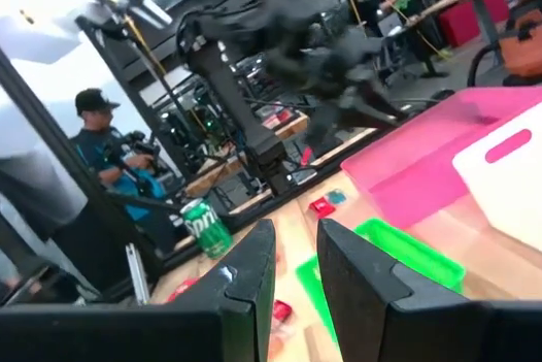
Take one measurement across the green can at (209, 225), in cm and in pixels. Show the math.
Real span ≈ 6.2 cm
Endpoints: (193, 237), (219, 219)
Apparent span = √((219 - 193)² + (237 - 219)²) = 32 px
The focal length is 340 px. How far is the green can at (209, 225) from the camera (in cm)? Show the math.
Distance = focal length × real span / apparent span = 340 × 6.2 / 32 = 65.9 cm
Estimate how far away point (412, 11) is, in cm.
386.8
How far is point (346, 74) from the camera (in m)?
0.440
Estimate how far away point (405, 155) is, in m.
0.587
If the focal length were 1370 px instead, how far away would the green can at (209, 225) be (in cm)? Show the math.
Distance = focal length × real span / apparent span = 1370 × 6.2 / 32 = 265.4 cm
